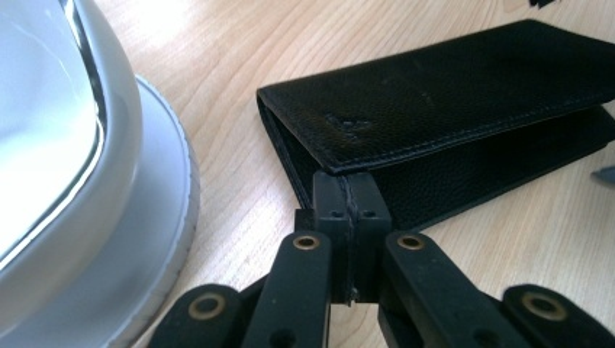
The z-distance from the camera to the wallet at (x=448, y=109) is 11.8cm.
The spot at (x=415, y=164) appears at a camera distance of 15.8cm.
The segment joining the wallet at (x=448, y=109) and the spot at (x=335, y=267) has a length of 7.7cm.
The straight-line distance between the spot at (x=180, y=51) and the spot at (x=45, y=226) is 14.8cm.
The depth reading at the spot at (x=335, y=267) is 7.8cm.
